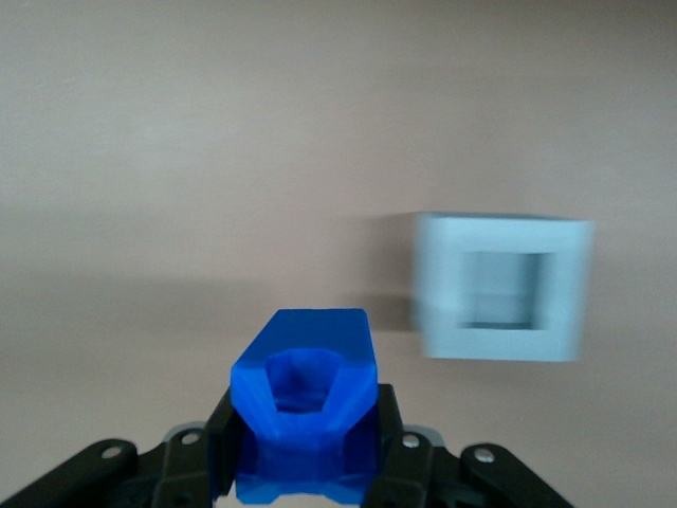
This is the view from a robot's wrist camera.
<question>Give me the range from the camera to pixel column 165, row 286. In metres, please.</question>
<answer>Estimated at 0.339 metres.</answer>
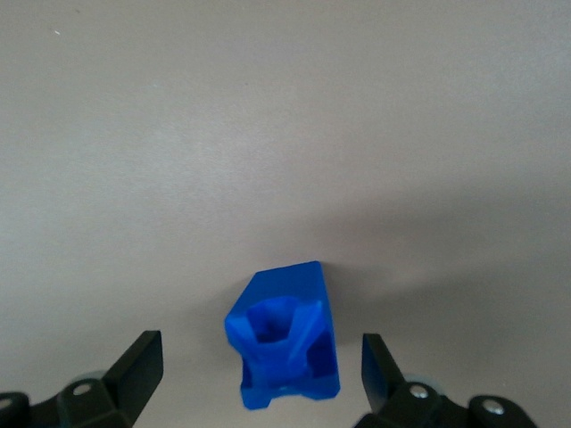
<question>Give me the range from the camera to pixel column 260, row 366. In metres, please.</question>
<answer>Estimated at 0.150 metres.</answer>
